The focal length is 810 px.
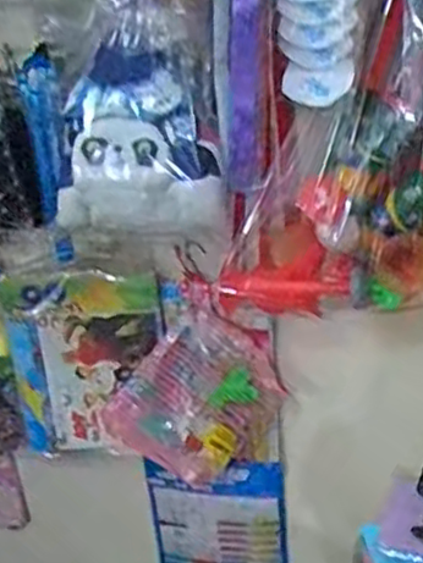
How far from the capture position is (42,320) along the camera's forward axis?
4.122ft

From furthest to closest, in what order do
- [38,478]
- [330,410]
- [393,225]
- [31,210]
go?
[38,478], [330,410], [31,210], [393,225]

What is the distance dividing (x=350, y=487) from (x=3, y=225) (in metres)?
0.714

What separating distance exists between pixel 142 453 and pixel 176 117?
588 millimetres

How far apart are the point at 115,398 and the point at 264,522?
0.376 metres

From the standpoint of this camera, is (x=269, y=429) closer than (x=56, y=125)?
No

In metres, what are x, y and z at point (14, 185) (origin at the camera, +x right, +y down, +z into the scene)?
(-0.266, -0.129, 1.117)

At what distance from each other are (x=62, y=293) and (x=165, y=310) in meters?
0.161

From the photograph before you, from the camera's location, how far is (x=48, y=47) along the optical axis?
38.98 inches

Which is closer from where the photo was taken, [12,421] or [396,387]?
[396,387]

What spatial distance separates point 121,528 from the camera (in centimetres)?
152.7

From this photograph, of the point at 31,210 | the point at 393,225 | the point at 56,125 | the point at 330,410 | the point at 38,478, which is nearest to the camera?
the point at 393,225

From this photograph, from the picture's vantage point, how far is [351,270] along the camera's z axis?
97.2 cm

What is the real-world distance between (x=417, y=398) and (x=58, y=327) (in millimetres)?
579

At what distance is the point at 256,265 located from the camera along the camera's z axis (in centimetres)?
108.0

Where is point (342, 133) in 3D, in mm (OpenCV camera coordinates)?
(149, -166, 922)

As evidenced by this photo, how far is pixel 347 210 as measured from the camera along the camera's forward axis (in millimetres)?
928

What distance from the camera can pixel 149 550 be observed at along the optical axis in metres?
1.543

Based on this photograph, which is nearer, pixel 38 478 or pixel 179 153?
pixel 179 153

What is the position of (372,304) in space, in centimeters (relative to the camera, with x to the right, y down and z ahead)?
(20.4, 3.0, 101.7)

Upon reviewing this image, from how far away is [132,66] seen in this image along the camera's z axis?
3.154 feet

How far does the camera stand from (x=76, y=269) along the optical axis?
1176 mm

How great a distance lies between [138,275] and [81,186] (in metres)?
0.232
